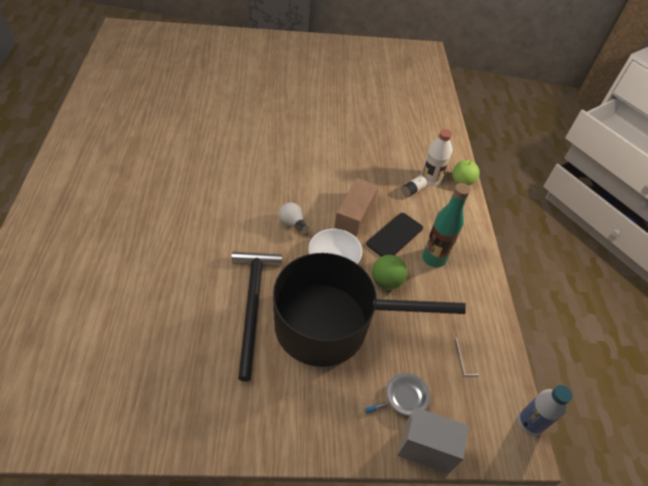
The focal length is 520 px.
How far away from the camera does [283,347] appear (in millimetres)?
1034

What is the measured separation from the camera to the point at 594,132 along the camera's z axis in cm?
198.9

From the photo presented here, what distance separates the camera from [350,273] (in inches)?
42.33

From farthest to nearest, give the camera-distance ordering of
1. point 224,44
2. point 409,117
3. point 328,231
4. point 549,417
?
point 224,44, point 409,117, point 328,231, point 549,417

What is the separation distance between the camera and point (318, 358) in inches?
39.08

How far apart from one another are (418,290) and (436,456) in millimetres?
380

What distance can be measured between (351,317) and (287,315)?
13.5 cm

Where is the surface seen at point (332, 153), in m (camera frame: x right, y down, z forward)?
(0.023, -0.244, 1.413)

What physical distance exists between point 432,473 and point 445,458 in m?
0.069

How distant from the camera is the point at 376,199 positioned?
1318 millimetres

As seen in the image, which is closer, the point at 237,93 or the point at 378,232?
the point at 378,232

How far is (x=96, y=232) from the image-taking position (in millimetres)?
1185

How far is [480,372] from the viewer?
3.425 feet

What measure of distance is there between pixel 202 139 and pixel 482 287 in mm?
822

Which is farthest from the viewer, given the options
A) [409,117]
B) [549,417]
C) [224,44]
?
[224,44]

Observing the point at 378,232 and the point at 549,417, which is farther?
the point at 378,232

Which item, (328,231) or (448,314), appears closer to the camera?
(448,314)

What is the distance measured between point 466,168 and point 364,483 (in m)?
1.062

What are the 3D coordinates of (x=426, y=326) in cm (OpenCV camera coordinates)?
(21.8, 17.8, 109.9)

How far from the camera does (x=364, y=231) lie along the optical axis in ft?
4.100

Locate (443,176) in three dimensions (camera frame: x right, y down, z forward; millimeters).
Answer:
(321, -180, 1392)

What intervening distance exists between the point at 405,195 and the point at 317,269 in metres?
0.373

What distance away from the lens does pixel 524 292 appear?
2.205 m
